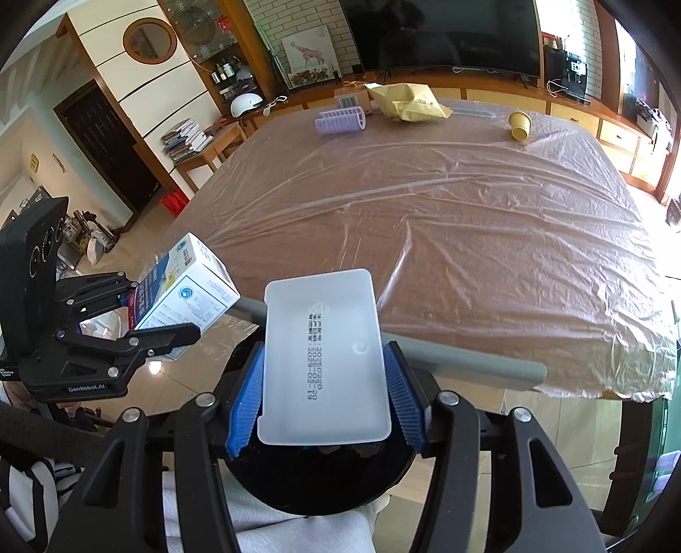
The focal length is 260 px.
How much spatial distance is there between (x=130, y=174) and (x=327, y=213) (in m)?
3.400

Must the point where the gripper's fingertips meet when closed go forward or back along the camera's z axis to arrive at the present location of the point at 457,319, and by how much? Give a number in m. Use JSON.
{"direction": "forward", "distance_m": 0.032}

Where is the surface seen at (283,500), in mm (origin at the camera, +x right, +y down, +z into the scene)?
(-43, 199, 183)

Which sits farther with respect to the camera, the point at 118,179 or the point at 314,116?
the point at 118,179

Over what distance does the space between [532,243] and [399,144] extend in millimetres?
206

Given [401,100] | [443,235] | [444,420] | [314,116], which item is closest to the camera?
[444,420]

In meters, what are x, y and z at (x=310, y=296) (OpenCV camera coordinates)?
(-0.009, 0.004, 0.121)

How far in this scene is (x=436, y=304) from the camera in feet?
0.564

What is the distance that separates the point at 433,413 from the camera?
0.071 meters

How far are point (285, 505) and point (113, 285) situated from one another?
24.7cm

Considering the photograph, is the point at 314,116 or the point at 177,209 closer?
the point at 314,116

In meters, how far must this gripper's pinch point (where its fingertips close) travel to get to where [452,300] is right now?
0.098

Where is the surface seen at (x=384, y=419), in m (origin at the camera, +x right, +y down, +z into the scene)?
(0.021, 0.050, 0.088)

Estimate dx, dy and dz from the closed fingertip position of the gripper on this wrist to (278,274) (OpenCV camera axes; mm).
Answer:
(-45, -48, 101)

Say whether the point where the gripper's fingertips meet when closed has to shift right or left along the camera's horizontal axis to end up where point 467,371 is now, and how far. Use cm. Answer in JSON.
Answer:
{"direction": "right", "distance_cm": 7.9}

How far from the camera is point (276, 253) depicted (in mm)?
245

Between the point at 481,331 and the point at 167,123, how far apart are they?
2.175 meters

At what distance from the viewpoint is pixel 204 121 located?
169.6cm

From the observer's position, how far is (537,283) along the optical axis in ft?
0.498

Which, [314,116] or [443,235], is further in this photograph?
[314,116]

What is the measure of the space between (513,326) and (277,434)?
0.518 ft

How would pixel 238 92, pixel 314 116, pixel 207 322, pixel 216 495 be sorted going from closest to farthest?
pixel 216 495 → pixel 207 322 → pixel 314 116 → pixel 238 92

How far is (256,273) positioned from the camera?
240mm

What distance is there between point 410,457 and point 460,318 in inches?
5.08

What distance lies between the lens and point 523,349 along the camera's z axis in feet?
0.439

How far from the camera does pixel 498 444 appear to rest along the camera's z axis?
5.9 cm

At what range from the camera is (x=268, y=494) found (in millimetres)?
186
